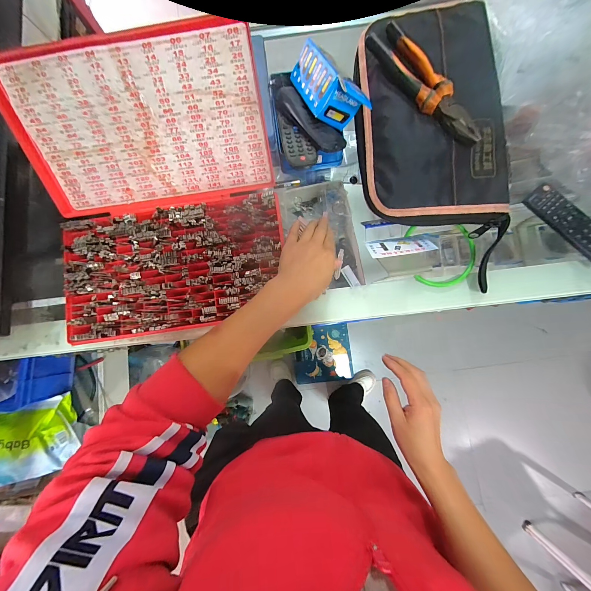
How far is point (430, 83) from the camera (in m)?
0.34
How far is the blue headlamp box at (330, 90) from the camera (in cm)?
36.0
